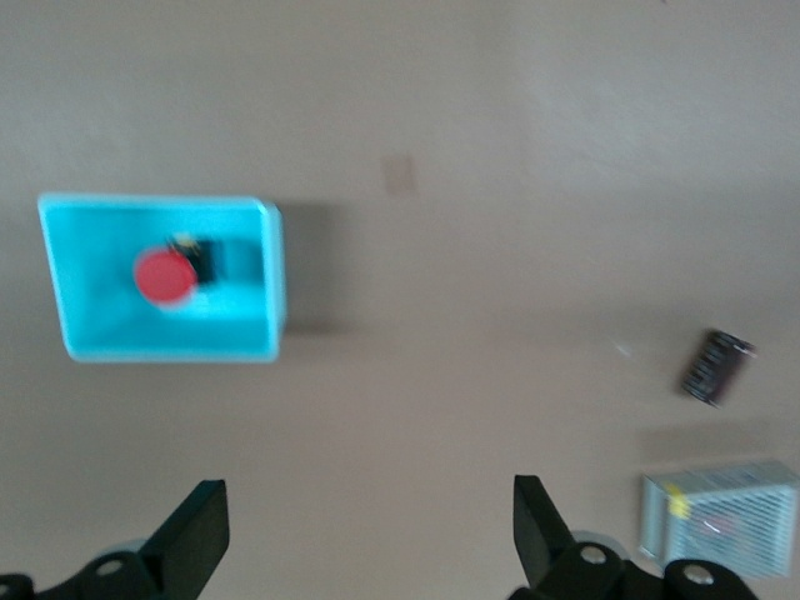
What is the fingertip distance to the red button (inches)?
8.6
